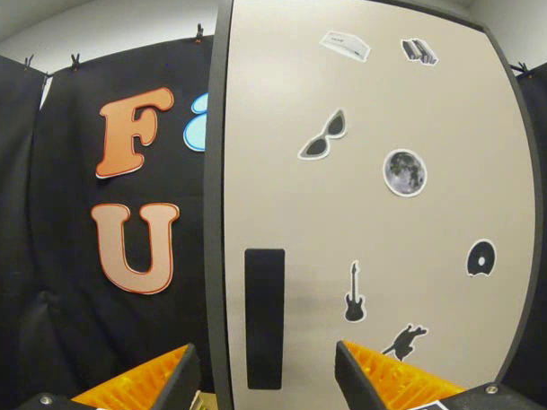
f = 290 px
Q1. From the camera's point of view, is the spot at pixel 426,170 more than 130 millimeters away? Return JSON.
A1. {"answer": true}

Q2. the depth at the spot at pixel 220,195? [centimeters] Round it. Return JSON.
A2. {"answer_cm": 24}

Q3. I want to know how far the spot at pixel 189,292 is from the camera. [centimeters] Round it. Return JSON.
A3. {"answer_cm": 80}

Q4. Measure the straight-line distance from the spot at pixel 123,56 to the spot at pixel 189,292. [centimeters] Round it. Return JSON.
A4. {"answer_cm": 102}

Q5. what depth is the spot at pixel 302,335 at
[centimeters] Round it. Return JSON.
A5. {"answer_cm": 23}

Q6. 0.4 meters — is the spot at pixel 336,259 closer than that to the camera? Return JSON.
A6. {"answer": true}

